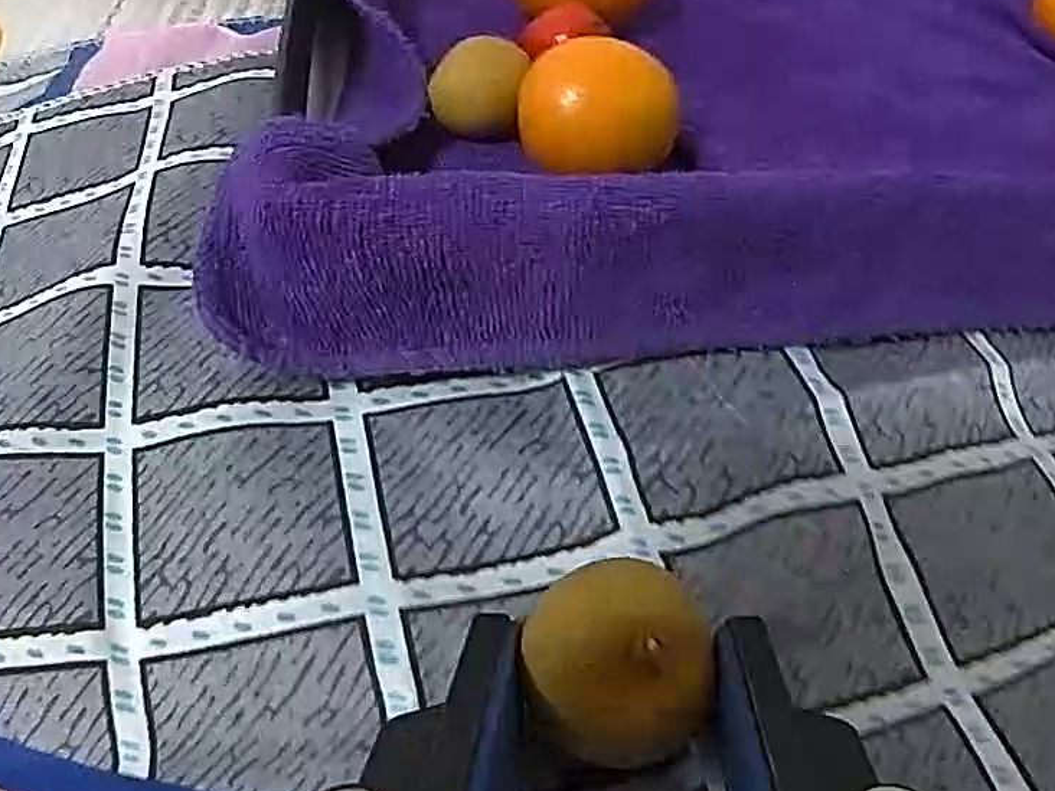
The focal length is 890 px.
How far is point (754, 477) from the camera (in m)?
0.148
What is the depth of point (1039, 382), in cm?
17.3
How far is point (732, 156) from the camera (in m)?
0.198
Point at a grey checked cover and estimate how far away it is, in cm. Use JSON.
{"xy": [992, 513], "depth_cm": 14.9}
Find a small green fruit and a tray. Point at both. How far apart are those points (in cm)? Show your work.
Small green fruit: pixel (620, 682), depth ≈ 10.6 cm
Tray: pixel (776, 268), depth ≈ 15.2 cm
Offset across the image ≈ 6.5 cm
Depth offset = 15.2 - 10.6 = 4.6 cm
Straight-line distance = sqrt(offset across the image^2 + depth offset^2) = sqrt(6.5^2 + 4.6^2) = 8.0 cm
